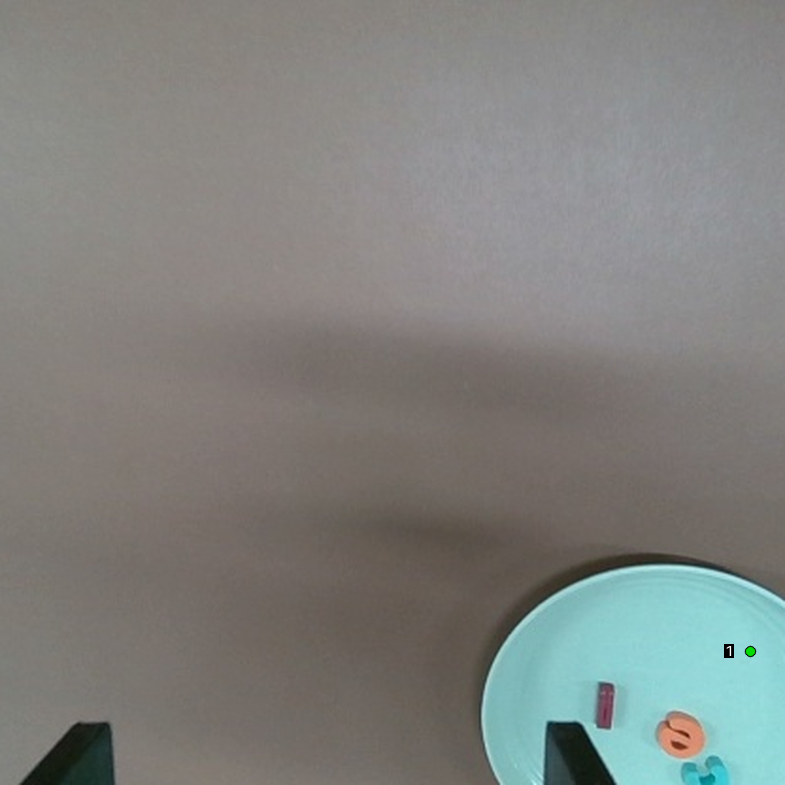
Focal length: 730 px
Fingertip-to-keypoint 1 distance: 325 mm.
